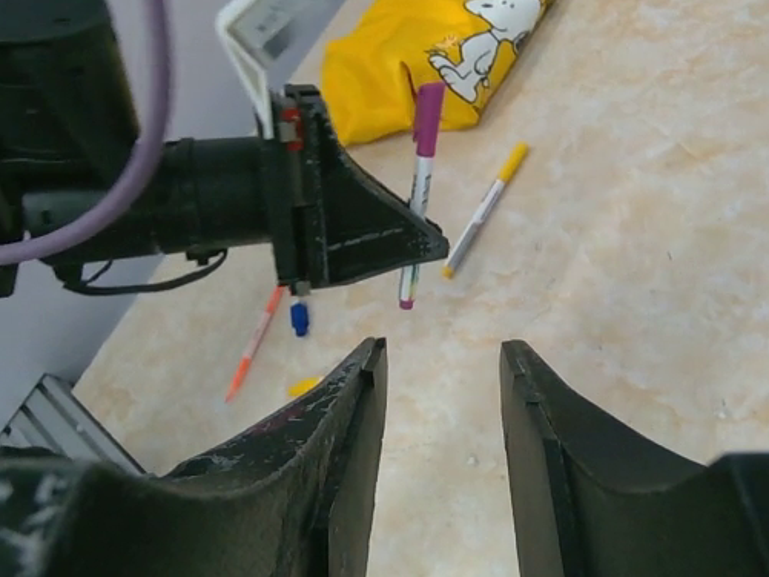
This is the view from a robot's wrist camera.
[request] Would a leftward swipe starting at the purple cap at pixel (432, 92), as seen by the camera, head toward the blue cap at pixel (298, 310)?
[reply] Yes
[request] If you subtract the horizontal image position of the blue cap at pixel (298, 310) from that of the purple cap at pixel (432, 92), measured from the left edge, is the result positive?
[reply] Yes
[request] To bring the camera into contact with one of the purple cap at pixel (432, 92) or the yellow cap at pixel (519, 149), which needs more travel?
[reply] The yellow cap
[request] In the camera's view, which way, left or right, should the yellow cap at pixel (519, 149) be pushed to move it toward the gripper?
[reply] Left
